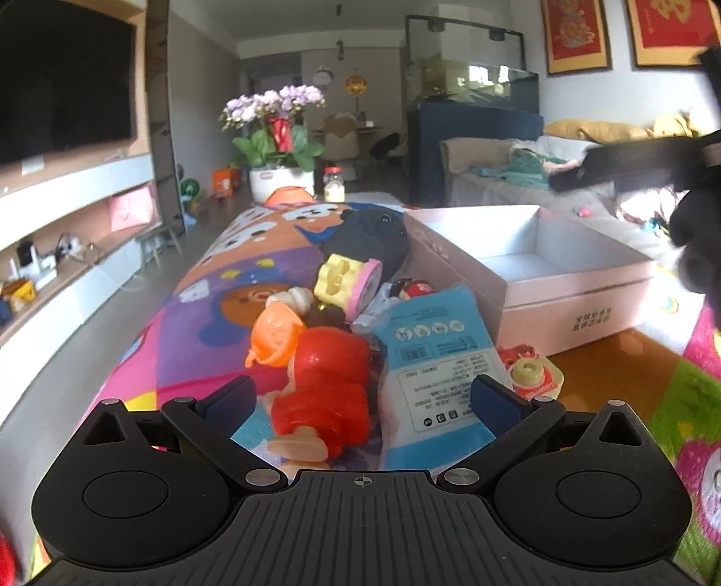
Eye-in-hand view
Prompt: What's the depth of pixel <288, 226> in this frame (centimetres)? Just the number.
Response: 48.9

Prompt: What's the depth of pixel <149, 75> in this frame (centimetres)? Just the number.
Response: 181.8

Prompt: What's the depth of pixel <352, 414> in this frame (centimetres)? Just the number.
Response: 14.9

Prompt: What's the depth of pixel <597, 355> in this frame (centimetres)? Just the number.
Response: 21.8

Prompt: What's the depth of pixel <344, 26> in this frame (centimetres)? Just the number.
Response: 402.3

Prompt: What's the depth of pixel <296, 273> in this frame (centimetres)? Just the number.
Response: 36.9

